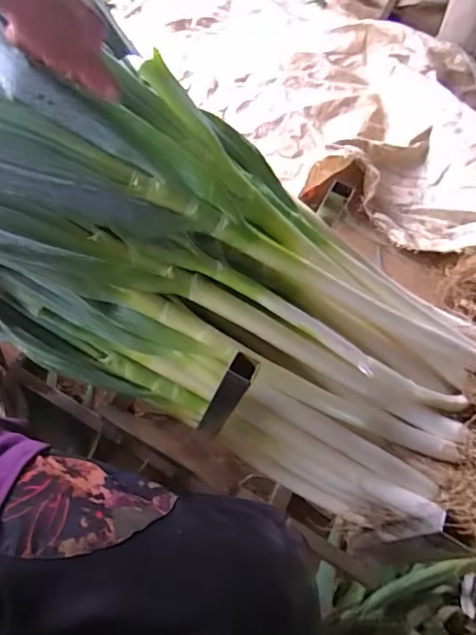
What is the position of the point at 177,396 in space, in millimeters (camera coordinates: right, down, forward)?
(-85, 99, 576)

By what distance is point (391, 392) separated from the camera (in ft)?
1.791

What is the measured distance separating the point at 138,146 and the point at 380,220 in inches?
31.87

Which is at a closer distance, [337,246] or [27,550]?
[27,550]

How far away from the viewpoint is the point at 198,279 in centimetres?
48.6

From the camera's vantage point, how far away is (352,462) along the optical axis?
1.749ft

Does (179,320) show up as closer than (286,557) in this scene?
No

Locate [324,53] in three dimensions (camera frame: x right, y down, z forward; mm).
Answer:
(204, -730, 1396)

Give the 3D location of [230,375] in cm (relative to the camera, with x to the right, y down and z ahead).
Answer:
(-1.5, 5.4, 43.7)

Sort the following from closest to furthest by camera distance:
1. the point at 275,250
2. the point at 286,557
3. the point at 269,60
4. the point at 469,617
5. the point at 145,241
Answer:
the point at 286,557
the point at 145,241
the point at 275,250
the point at 469,617
the point at 269,60

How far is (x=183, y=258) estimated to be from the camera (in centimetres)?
47.4

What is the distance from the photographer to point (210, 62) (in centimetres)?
141.0

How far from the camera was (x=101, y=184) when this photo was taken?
434mm

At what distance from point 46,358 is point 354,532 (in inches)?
16.91

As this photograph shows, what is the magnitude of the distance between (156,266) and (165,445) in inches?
10.31

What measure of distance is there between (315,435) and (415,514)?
12.0cm

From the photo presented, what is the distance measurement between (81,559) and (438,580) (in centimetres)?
65.5

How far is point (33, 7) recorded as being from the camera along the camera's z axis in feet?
1.094

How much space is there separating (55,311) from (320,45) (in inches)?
48.85

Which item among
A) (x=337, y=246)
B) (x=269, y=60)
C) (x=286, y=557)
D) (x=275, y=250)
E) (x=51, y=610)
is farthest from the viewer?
(x=269, y=60)

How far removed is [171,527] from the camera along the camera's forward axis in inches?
12.38

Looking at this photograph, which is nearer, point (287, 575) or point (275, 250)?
point (287, 575)

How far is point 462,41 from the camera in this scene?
1.349 m
